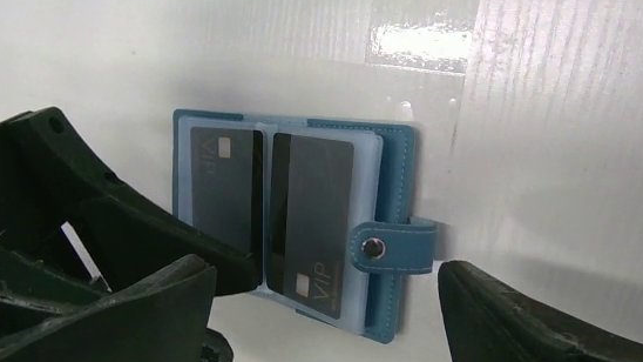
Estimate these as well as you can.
So in this frame, is the card holder at pixel column 388, row 245 off to the right or the left of the gripper? Answer: right
To get to the dark grey VIP credit card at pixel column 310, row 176, what vertical direction in the photo does the card holder at pixel column 388, row 245 need to move in? Answer: up
